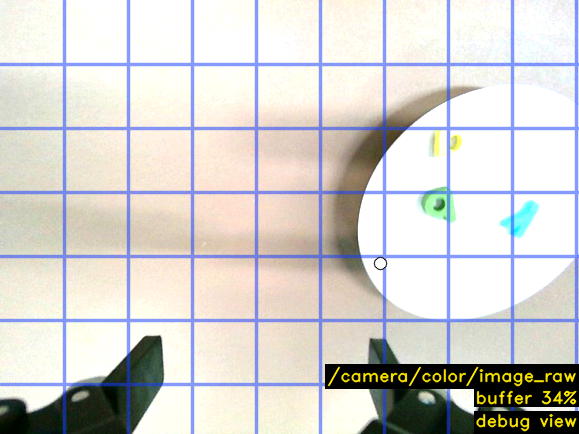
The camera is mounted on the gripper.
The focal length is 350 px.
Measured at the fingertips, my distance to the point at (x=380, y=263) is 0.162 m.
